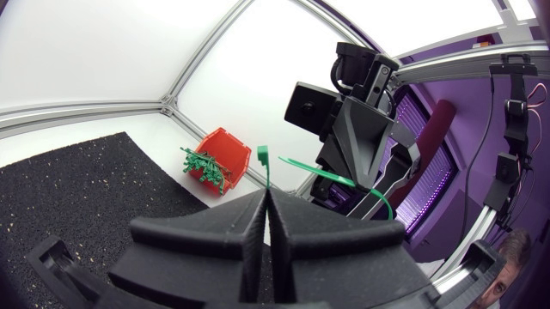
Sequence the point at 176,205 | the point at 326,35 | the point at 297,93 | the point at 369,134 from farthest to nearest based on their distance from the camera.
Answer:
the point at 326,35 > the point at 176,205 > the point at 297,93 > the point at 369,134

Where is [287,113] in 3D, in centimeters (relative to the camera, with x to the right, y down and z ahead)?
(2.2, -2.8, 20.5)

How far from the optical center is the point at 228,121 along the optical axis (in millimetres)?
810

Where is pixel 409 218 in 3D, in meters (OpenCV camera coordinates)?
(2.578, 1.417, 2.621)

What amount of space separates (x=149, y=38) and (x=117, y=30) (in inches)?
5.39

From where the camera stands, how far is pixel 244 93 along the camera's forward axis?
0.79 m

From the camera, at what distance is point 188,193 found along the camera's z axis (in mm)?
433

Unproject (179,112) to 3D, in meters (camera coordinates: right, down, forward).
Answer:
(-0.377, -0.118, 0.773)

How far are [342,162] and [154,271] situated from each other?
130 mm

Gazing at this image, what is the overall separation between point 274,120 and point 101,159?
645 mm

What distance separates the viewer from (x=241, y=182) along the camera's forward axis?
0.72 metres

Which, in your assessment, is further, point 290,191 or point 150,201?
point 290,191

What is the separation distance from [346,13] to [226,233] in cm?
85.2

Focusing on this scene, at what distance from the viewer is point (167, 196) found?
0.37 meters

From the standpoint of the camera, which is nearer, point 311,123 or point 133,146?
point 311,123

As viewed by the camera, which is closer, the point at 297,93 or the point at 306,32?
the point at 297,93

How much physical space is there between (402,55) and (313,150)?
56.2cm

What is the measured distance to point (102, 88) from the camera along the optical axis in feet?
1.25

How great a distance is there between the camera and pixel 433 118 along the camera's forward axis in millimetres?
1926

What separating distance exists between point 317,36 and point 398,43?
0.34 metres

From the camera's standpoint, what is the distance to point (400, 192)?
1.90 metres

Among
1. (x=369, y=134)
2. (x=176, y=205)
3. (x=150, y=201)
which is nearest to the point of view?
(x=369, y=134)

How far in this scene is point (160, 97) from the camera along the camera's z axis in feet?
2.38
